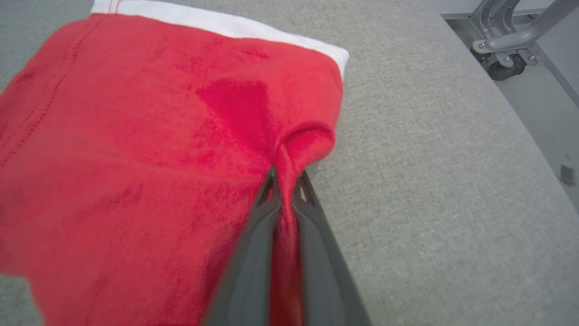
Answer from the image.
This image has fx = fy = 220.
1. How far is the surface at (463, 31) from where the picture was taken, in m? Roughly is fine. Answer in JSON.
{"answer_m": 0.71}
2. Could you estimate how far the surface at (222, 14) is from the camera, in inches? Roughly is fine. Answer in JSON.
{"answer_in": 7}
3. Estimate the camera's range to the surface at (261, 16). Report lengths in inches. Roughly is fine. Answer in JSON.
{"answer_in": 6}
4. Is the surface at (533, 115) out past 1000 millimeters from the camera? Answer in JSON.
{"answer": false}
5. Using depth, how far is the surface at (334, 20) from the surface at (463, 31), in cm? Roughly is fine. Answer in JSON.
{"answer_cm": 84}
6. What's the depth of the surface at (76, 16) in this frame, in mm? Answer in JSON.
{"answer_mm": 155}
